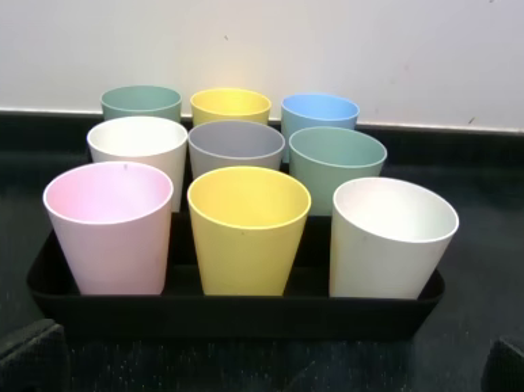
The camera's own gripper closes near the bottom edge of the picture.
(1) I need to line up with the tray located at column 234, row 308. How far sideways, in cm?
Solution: left 2.1
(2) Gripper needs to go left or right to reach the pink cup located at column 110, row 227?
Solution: left
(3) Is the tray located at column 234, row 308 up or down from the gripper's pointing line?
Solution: down
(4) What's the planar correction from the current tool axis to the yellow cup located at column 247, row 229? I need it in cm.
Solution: left 1.2 and down 3.9
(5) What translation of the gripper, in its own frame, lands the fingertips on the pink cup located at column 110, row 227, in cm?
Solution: left 8.5, down 3.4 and forward 13.4
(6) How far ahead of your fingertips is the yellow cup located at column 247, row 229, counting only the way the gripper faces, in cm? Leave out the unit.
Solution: 14.4
